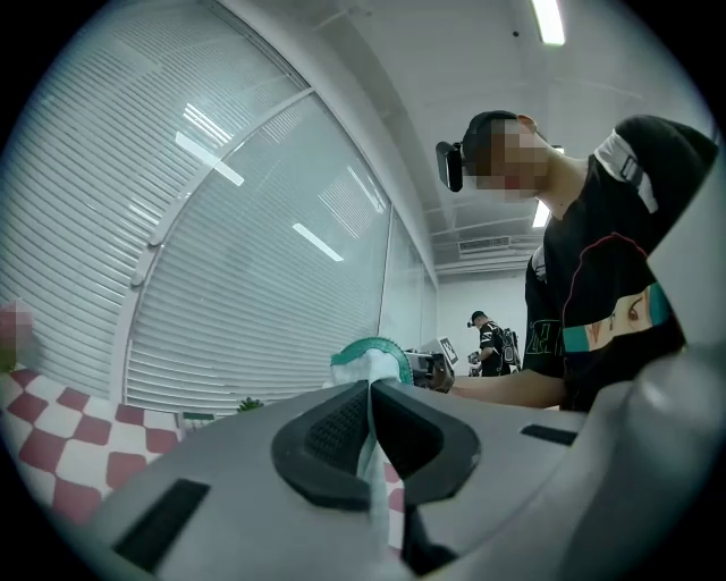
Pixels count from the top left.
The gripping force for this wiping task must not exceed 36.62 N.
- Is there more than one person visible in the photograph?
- Yes, two people are visible.
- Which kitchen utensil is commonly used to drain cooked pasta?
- A colander
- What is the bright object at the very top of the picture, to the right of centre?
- A ceiling light
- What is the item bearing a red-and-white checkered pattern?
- It is a tablecloth.
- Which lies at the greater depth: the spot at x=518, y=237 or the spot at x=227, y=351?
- The spot at x=518, y=237.
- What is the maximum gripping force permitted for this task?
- 36.62 N
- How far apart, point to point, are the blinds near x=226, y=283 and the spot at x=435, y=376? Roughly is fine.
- Around 547 millimeters.
